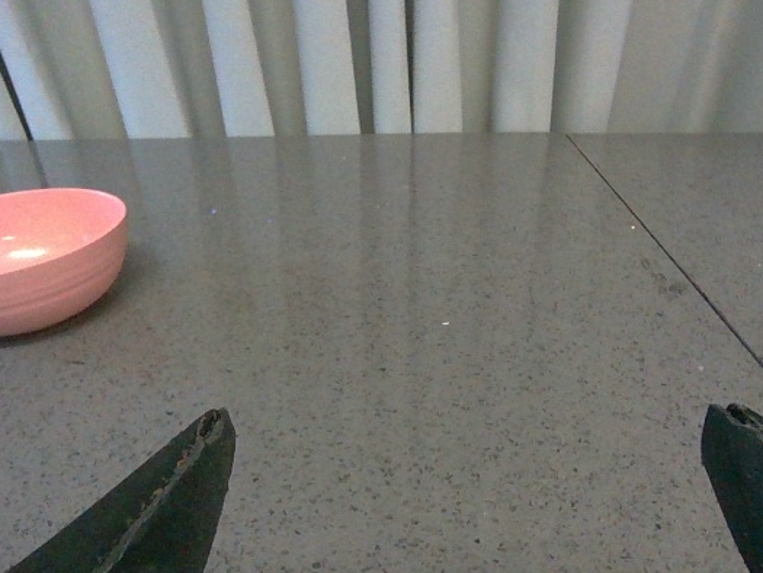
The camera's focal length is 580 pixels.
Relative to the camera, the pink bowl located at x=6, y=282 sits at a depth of 29 cm.
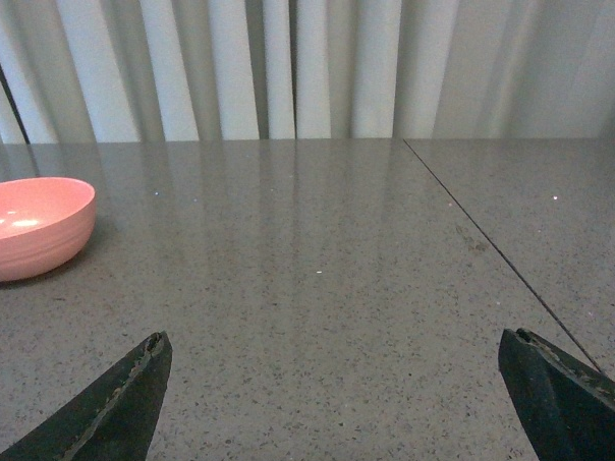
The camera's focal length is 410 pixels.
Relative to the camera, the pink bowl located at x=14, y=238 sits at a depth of 29 cm.
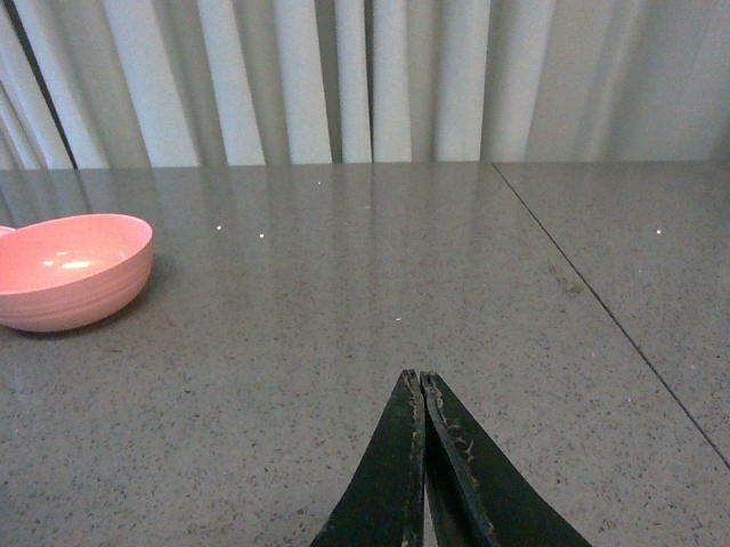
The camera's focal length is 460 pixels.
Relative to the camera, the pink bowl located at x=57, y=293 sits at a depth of 30 cm.
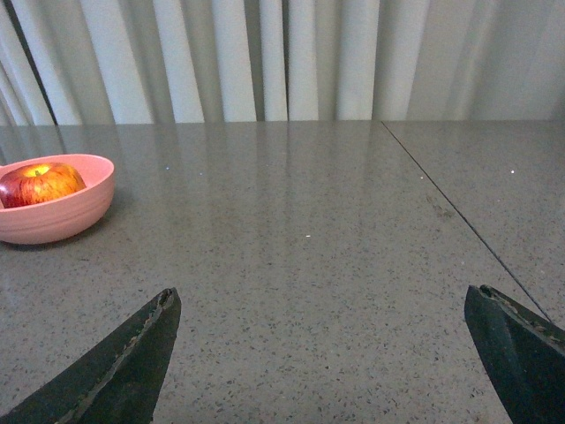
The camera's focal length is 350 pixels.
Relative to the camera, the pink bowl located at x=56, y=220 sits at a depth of 31 cm.
